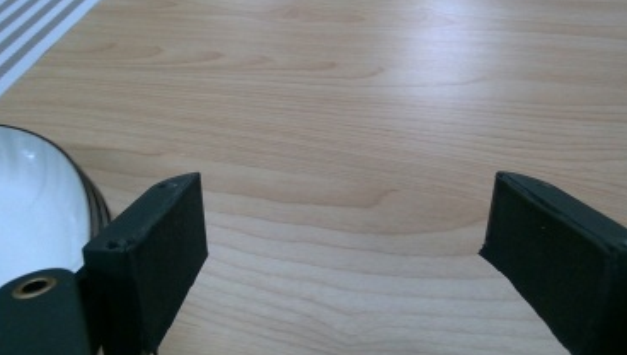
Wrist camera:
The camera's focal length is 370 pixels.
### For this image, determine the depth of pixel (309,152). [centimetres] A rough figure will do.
21 centimetres

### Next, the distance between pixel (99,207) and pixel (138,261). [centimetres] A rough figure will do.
10 centimetres

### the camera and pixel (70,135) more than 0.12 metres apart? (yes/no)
yes

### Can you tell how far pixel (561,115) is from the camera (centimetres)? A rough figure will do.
21 centimetres

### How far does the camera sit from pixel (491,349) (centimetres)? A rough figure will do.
15 centimetres

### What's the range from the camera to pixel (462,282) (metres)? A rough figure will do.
0.16 metres

